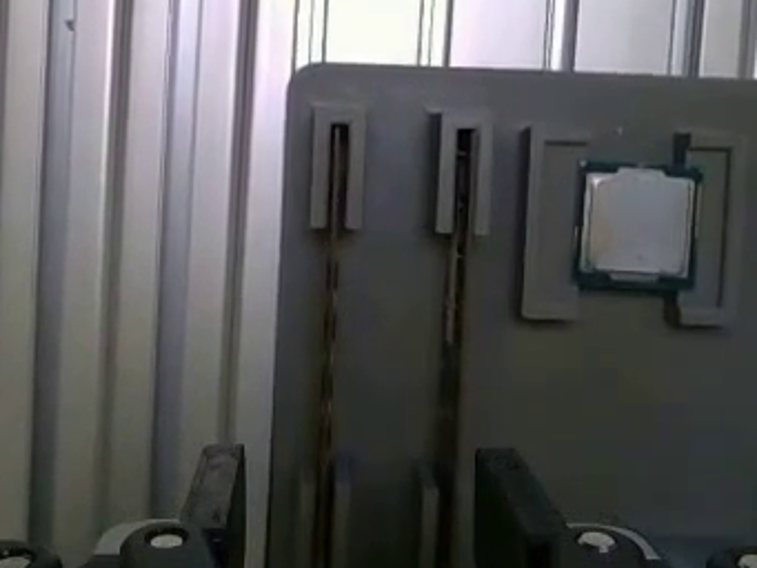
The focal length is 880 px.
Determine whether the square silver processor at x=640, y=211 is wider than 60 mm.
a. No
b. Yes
a
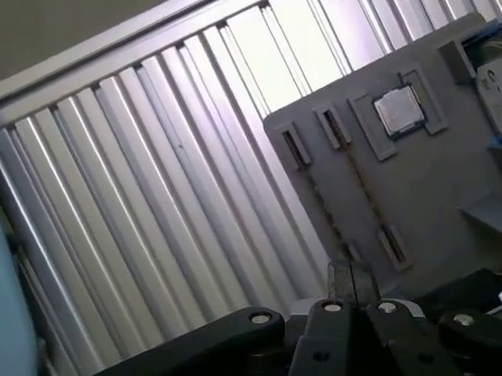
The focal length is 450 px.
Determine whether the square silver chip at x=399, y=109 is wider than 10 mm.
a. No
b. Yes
b
